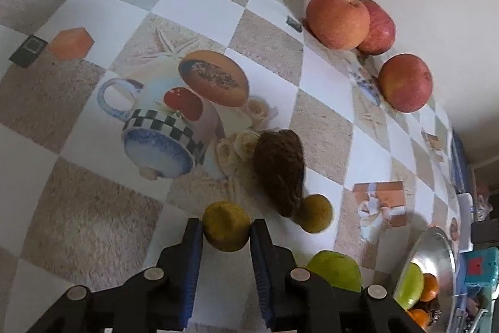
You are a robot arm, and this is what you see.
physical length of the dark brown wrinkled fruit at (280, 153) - 0.053 m.
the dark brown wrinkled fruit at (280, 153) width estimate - 0.030 m.
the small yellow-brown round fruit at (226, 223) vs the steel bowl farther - The steel bowl.
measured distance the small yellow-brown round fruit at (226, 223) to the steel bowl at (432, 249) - 0.296 m.
